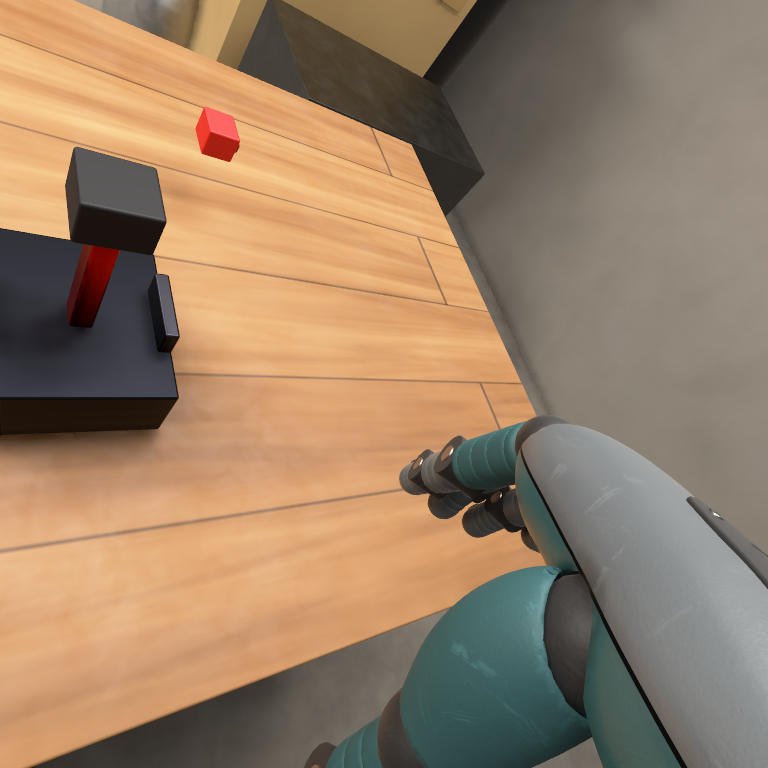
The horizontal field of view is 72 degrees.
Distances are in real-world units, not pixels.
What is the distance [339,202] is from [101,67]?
0.29 metres

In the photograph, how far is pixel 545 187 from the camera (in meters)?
2.28

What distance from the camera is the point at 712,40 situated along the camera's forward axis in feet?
5.88

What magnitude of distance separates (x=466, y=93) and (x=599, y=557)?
2982 millimetres

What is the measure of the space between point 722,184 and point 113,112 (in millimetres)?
1922

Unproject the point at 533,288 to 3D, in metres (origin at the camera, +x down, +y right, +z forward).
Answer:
(-0.424, 0.664, 2.321)

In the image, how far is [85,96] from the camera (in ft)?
1.67

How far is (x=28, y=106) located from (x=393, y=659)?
125.8 centimetres

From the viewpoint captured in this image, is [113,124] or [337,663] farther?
[337,663]

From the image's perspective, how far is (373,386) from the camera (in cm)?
54.2

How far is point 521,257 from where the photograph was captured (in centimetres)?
237.2

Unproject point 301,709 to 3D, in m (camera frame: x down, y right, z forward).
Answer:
(0.677, -0.171, 1.087)

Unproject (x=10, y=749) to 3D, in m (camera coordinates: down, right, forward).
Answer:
(0.182, -0.186, 0.260)

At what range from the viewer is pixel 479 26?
1836 mm

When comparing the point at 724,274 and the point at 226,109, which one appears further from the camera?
the point at 724,274

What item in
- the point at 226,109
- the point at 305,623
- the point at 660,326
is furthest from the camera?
the point at 660,326

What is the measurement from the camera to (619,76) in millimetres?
2040

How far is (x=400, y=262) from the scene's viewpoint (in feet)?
2.26

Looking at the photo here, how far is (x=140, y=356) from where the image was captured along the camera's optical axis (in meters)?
0.35

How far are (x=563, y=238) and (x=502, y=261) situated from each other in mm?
318

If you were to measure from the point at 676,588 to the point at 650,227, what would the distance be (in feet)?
7.14

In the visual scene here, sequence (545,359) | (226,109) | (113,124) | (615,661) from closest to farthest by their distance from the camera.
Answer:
1. (615,661)
2. (113,124)
3. (226,109)
4. (545,359)

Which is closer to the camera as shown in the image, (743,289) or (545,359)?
(743,289)
